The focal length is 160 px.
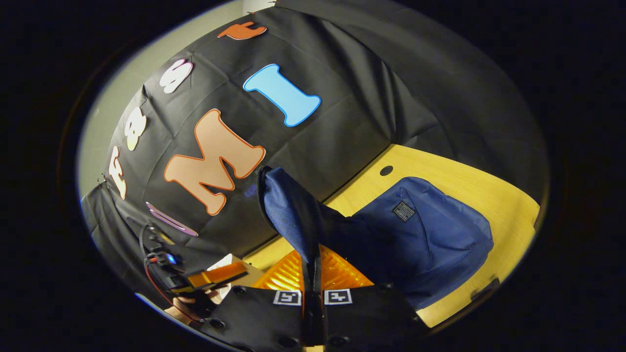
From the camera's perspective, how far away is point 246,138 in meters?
0.323

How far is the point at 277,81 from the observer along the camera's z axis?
276mm

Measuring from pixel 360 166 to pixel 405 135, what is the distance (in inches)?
6.82

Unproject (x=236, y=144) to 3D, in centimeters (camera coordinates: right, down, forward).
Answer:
(-17.7, -9.4, 32.4)

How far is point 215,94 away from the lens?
0.862ft

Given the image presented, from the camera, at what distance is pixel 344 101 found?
316 mm

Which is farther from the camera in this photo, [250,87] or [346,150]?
[346,150]

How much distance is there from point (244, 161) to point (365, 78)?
1.219ft

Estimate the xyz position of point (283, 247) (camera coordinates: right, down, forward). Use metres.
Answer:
(-0.093, 0.241, 0.448)

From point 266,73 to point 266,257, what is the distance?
60.3cm

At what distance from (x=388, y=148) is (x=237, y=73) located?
1.511 ft

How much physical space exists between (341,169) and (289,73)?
299 millimetres

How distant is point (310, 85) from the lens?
0.292m

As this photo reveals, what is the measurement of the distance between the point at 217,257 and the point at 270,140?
596 millimetres

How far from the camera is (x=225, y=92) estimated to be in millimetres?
267

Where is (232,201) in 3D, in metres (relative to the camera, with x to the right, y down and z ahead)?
(-0.224, 0.066, 0.390)

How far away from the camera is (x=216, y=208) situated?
0.391 m

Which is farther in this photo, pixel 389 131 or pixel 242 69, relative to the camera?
pixel 389 131

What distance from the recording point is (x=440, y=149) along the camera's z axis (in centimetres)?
27.5

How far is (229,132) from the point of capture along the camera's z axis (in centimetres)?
30.9
